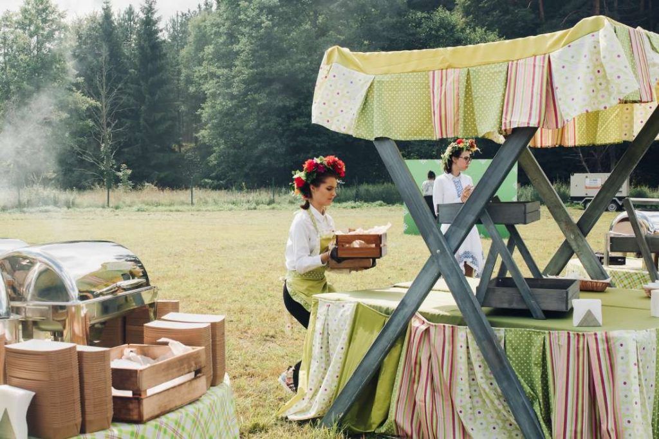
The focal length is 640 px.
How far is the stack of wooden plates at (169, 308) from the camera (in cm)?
295.5
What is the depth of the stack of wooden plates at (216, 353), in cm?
260.7
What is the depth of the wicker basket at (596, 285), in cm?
385.0
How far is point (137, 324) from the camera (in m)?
2.889
